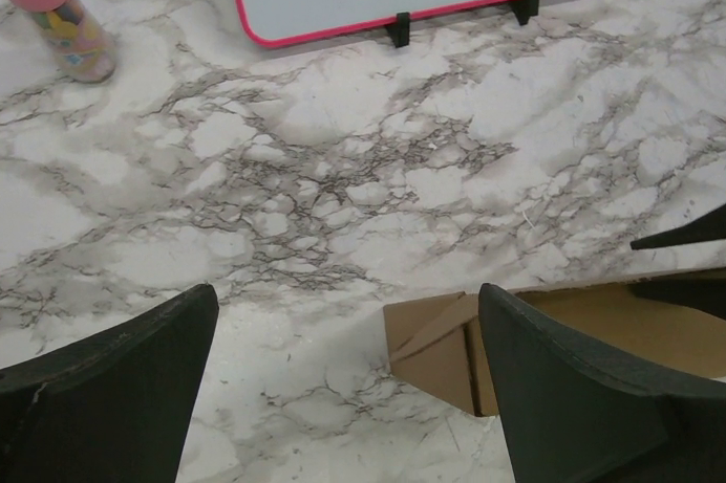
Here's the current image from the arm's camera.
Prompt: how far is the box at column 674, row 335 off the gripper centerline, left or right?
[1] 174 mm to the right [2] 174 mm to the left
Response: 1

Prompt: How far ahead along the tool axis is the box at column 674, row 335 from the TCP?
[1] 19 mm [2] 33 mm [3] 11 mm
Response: 2

